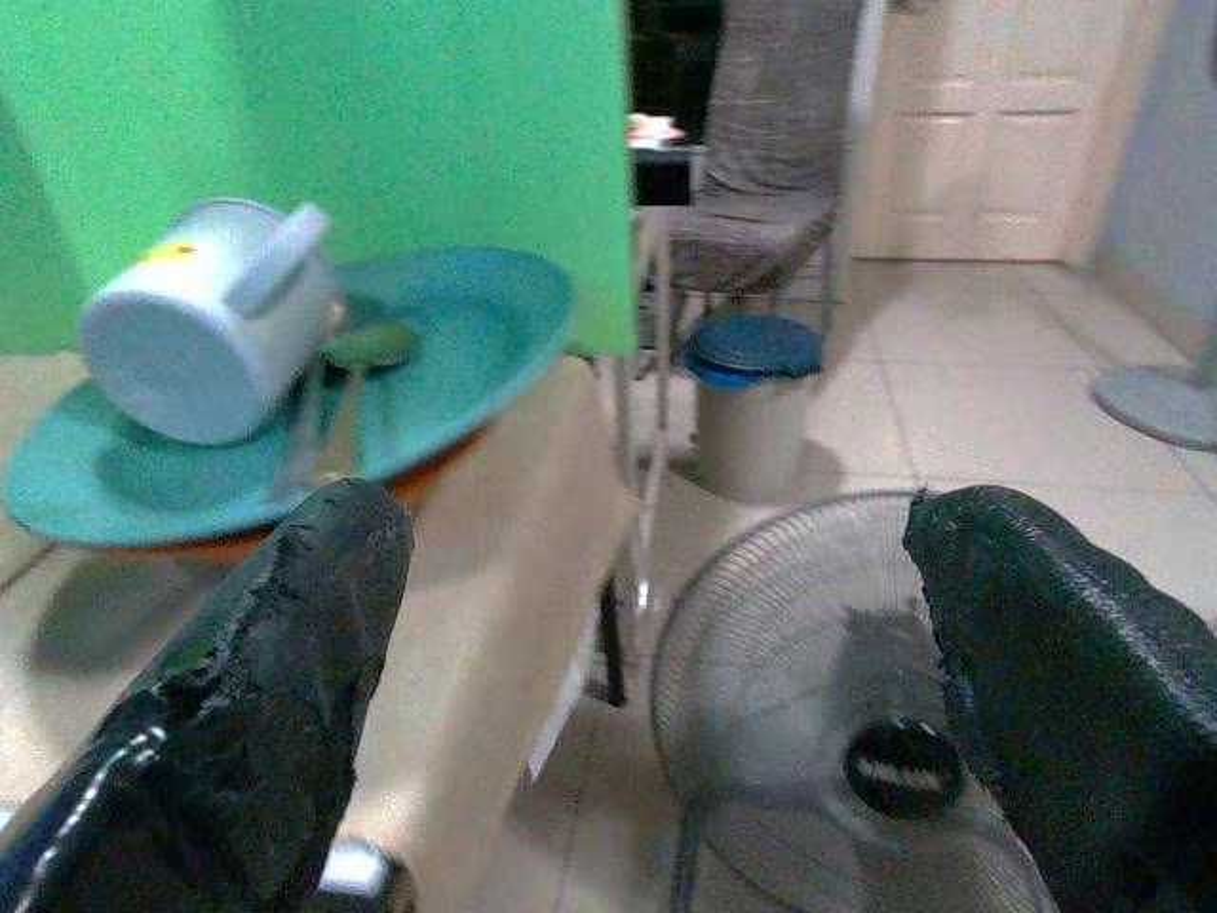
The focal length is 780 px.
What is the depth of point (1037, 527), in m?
0.079
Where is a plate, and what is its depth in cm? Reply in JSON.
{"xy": [96, 480], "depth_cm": 28.5}
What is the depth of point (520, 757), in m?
0.315
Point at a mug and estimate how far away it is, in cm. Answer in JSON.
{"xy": [200, 333], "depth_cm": 27.4}
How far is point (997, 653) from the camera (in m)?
0.080
